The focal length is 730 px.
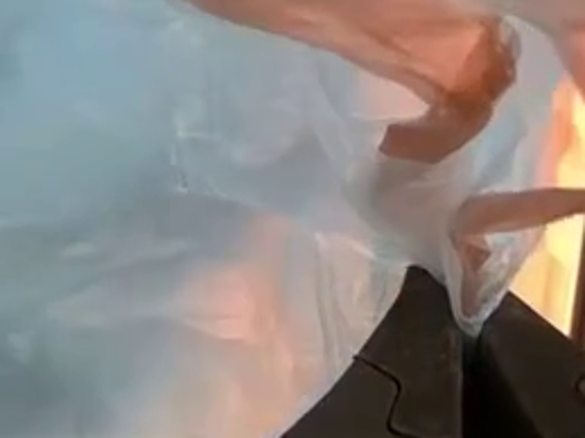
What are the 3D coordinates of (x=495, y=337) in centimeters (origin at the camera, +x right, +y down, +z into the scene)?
(2.2, 1.3, 7.9)

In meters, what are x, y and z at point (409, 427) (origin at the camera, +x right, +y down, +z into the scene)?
(0.010, 0.017, 0.061)

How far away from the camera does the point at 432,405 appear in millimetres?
65

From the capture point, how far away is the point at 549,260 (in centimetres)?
55.7

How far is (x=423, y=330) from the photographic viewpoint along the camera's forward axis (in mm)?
81

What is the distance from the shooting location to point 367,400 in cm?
6.6

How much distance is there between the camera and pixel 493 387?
76 millimetres

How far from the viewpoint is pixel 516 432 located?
6.8 centimetres

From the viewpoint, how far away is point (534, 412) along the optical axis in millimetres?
64

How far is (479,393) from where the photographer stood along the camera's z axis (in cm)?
8.1

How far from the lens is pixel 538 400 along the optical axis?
0.215ft
